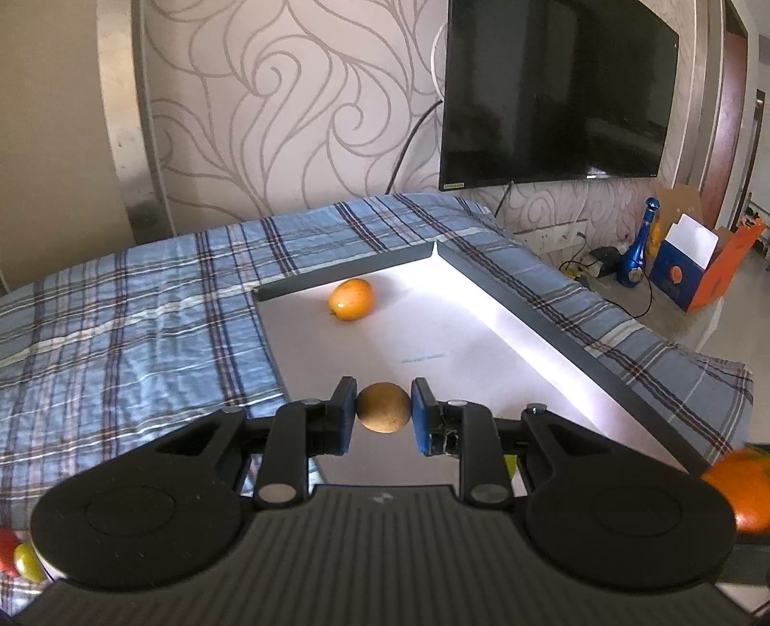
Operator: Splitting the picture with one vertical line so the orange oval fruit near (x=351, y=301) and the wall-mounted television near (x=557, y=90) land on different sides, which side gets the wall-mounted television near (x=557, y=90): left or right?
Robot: right
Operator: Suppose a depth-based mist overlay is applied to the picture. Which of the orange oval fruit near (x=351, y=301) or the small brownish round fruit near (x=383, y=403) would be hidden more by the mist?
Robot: the orange oval fruit
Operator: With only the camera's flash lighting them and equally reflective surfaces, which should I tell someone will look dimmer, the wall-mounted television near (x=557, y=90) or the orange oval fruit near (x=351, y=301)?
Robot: the wall-mounted television
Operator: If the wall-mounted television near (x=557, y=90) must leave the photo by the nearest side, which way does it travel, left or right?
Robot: right
